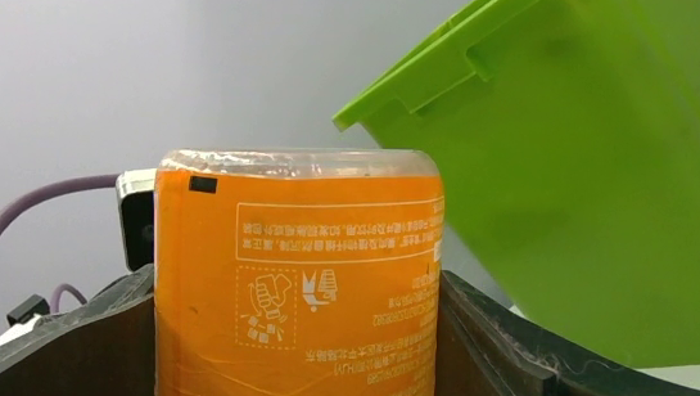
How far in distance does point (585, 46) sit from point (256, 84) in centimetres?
46.4

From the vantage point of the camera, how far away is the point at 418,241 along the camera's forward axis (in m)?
0.101

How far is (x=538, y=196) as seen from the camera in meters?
0.504

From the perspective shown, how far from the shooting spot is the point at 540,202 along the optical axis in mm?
508

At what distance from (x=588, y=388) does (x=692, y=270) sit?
47.8 cm

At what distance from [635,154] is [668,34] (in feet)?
0.309

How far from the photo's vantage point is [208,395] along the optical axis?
94 mm

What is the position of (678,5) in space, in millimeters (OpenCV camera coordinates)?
(266, -156, 472)

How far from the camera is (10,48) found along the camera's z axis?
688 mm

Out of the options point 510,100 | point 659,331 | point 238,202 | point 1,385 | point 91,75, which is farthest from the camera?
point 91,75

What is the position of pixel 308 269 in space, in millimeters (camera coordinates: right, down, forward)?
(-7, 12, 92)

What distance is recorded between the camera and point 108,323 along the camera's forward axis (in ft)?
0.320

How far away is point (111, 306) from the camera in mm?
105

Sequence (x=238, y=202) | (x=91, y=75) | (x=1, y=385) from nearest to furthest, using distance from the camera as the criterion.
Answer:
1. (x=1, y=385)
2. (x=238, y=202)
3. (x=91, y=75)

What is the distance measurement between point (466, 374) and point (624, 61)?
0.376 meters

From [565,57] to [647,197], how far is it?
13.4cm

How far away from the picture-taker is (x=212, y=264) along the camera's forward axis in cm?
9.2

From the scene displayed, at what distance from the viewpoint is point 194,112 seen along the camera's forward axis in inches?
29.29

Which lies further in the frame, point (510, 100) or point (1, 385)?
point (510, 100)

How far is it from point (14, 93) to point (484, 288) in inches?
28.05

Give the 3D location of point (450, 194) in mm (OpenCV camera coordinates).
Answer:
(97, -3, 558)

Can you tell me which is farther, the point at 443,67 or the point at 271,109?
the point at 271,109
